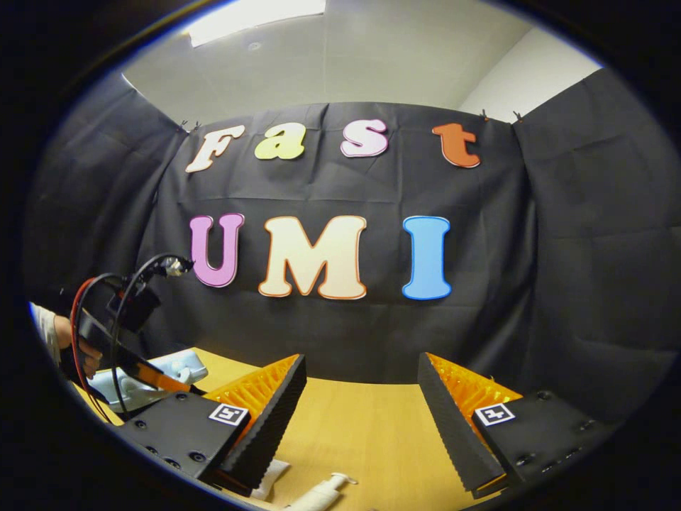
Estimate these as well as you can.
Depth of the surface at (394, 370) from the viewer? 69.1cm
Using depth, how far is the surface at (377, 94) from the surface at (340, 177)? 236.8cm
Need depth of the surface at (254, 241) from the camera. 83.4cm
